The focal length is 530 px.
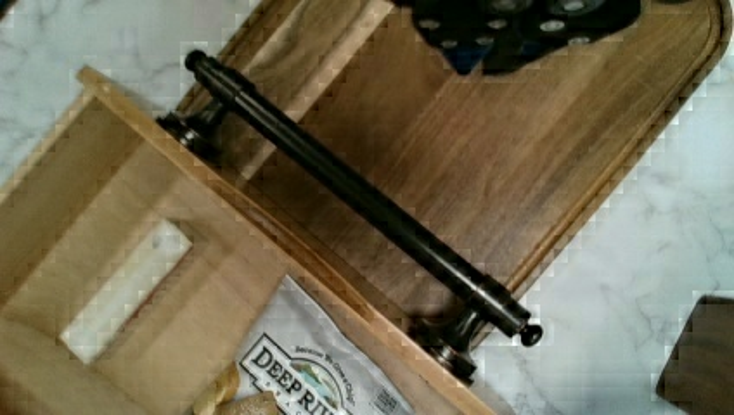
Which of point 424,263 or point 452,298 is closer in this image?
point 424,263

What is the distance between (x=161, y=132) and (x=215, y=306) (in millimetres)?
146

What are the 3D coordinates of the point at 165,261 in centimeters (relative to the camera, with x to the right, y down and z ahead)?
(-15.2, 4.3, 38.8)

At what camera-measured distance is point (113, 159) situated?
420 millimetres

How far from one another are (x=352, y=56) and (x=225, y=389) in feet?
0.882

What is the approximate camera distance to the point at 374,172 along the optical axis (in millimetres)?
417

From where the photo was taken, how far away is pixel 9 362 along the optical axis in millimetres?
424

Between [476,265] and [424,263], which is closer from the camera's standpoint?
[424,263]

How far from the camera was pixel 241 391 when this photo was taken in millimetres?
373

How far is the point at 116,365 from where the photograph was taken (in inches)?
16.41

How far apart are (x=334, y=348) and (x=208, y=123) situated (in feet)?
0.589

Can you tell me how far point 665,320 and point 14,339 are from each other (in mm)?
506

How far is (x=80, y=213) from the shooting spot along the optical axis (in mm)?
430

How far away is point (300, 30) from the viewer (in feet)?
1.435

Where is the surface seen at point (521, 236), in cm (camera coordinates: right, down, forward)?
(10.9, 2.5, 39.9)

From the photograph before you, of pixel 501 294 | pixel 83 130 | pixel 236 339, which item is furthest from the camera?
pixel 236 339

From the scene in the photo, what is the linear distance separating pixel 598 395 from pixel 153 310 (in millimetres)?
345

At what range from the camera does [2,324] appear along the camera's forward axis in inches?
16.83

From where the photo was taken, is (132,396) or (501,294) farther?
(132,396)

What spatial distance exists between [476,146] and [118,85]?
316 mm

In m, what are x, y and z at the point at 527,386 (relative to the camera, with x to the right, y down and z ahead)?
(0.115, 0.140, 0.406)

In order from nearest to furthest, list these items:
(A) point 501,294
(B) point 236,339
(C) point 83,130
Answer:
(A) point 501,294, (C) point 83,130, (B) point 236,339

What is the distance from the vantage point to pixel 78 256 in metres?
0.428
